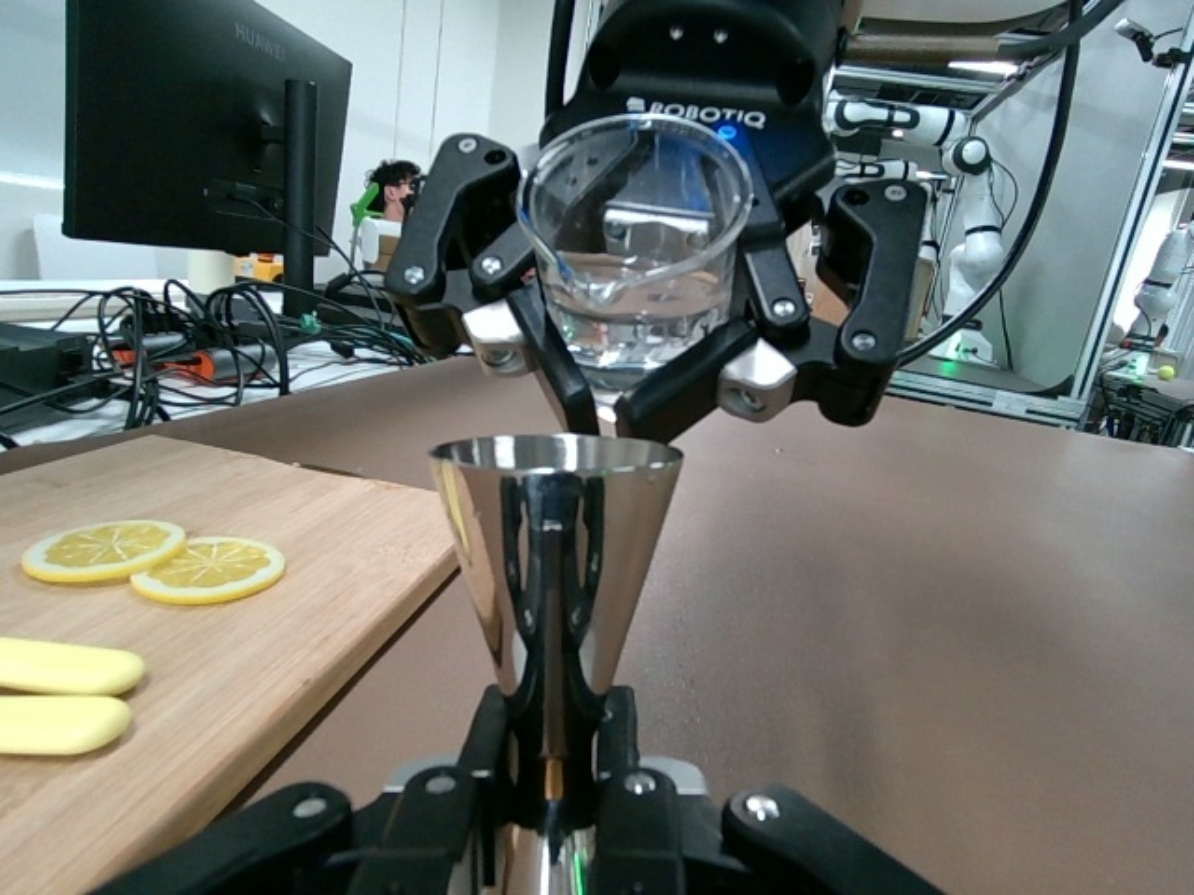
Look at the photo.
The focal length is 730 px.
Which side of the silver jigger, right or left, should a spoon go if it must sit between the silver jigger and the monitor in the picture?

Left

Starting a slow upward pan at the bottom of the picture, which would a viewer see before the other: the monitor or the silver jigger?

The silver jigger

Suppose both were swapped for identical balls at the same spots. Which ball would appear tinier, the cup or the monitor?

The monitor

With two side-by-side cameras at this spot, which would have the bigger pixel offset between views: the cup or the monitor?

The cup

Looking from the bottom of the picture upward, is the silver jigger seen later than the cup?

No

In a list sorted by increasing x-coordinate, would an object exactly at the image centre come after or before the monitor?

After

